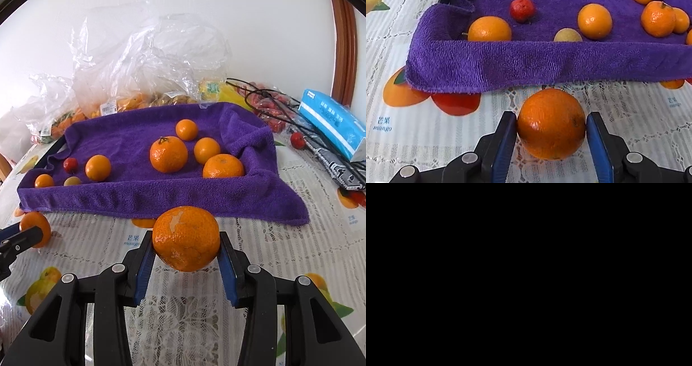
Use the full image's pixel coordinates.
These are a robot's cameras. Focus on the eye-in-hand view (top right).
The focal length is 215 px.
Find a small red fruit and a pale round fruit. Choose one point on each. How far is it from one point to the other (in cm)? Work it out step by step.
Small red fruit: pixel (522, 9), depth ≈ 18.8 cm
Pale round fruit: pixel (568, 35), depth ≈ 17.1 cm
Offset in the image plane ≈ 4.7 cm
Depth offset = 18.8 - 17.1 = 1.7 cm
Straight-line distance = √(offset in the image plane² + depth offset²) = √(4.7² + 1.7²) = 5.0 cm
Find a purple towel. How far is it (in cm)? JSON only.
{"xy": [555, 61], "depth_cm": 14.4}
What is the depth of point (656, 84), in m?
0.188
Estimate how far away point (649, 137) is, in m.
0.147
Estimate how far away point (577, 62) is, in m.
0.149
